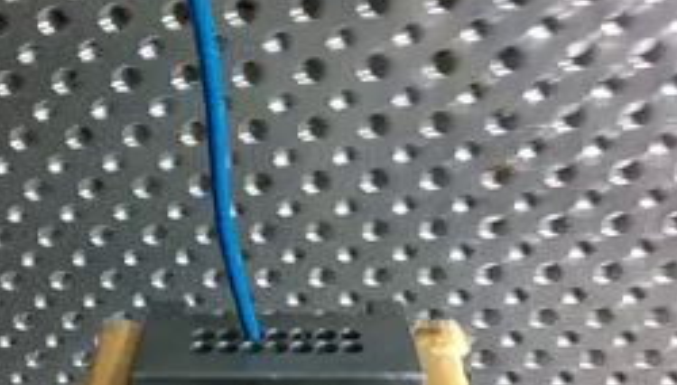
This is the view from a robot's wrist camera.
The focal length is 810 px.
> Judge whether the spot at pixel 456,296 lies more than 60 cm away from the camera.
no
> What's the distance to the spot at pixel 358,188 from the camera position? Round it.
around 28 cm
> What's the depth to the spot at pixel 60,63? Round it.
around 26 cm
